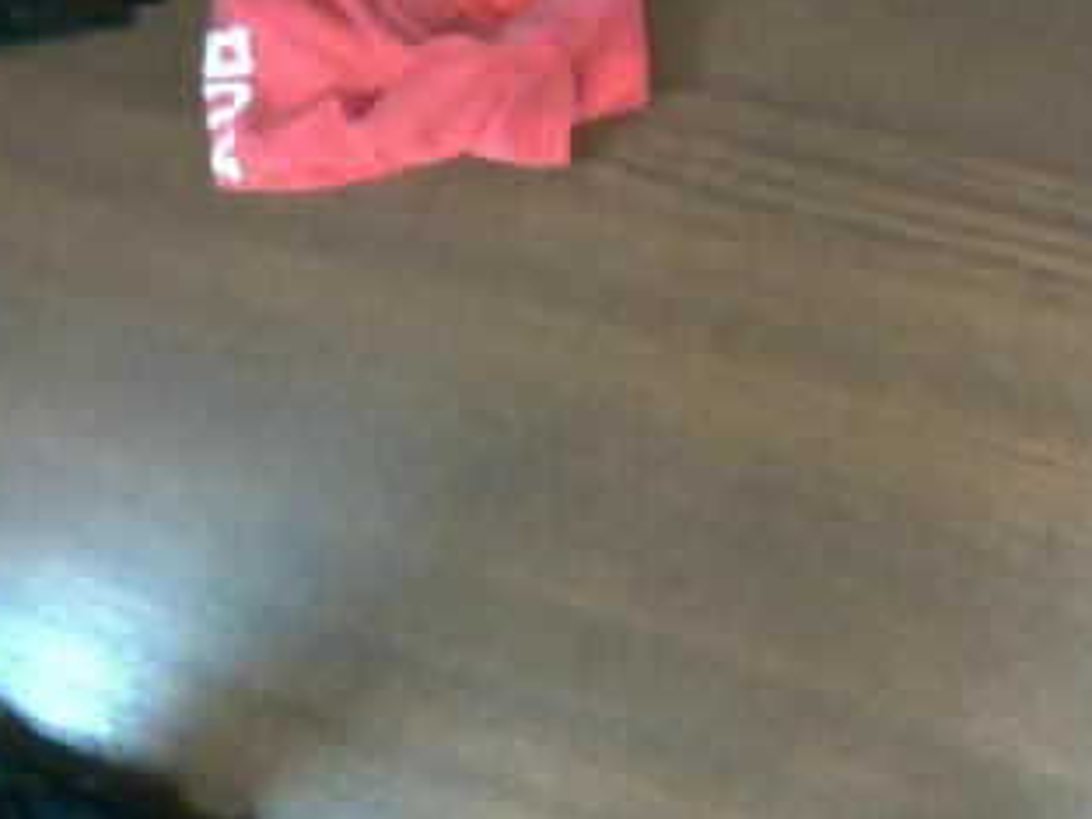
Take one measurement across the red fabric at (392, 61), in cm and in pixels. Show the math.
Physical size ≈ 18.8 cm
Opposite edges: (204, 61), (645, 61)
Apparent size = 645 - 204 = 441 px
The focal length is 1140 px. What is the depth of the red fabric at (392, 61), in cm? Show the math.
Depth = focal length × physical size / apparent size = 1140 × 18.8 / 441 = 48.6 cm
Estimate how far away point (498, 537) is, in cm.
48.2
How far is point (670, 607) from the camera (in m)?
0.461
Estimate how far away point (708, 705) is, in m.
0.456
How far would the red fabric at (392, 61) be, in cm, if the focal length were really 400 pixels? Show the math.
Depth = focal length × physical size / apparent size = 400 × 18.8 / 441 = 17.1 cm
